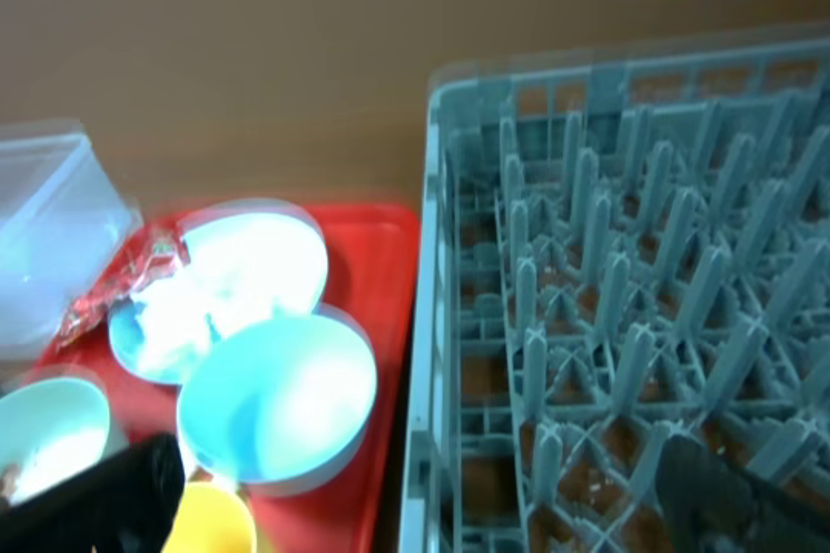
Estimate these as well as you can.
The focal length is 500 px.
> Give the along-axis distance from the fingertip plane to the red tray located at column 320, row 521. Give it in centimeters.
13.5 centimeters in the pointing direction.
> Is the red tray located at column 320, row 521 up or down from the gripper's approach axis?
Move down.
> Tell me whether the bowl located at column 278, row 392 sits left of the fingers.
yes
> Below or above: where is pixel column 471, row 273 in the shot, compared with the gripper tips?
Pixel column 471, row 273 appears above the gripper tips in the shot.
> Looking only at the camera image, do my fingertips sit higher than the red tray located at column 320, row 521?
Yes.
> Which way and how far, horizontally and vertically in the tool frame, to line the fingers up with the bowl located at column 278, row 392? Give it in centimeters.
Shift 10.1 centimeters left and 15.0 centimeters down.
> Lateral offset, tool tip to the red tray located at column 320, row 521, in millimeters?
My estimate is 60 millimeters left.
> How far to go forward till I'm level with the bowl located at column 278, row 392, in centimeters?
21.3 centimeters forward.
